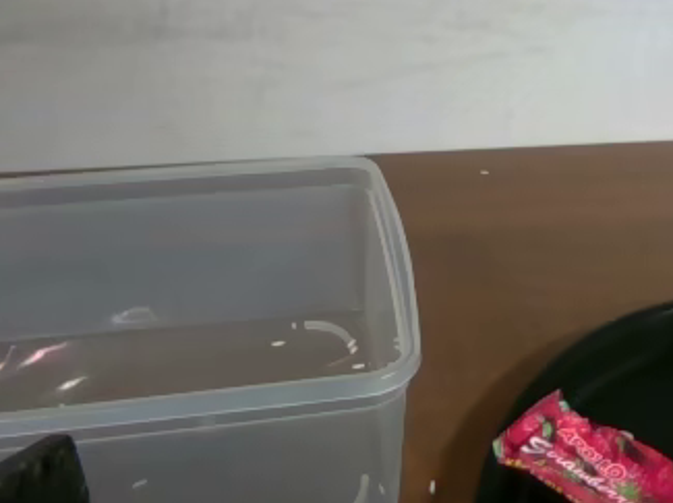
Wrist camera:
Operator: Do you know how far the fingertips are from the tub seen at (83, 354), in inches? Leave out the unit.
Robot: 13.5
